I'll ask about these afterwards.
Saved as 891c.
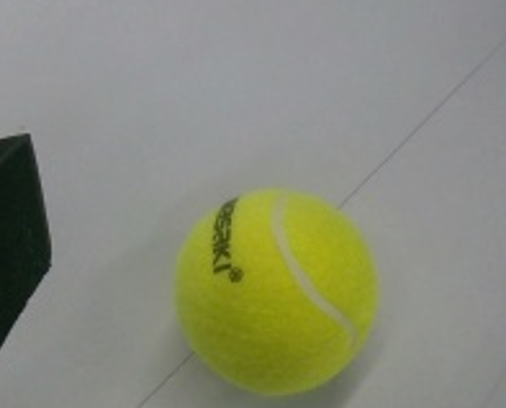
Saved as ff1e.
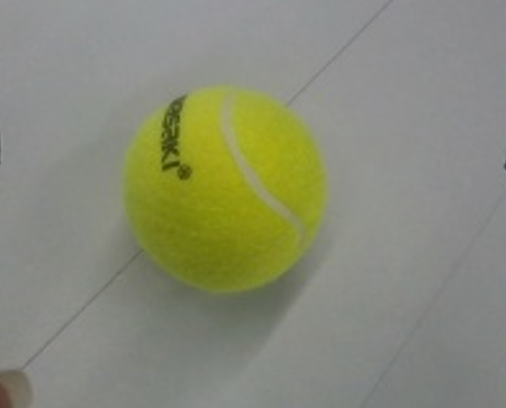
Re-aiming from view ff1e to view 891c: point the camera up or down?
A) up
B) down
A) up

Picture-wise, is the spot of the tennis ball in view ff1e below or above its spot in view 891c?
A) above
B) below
A) above

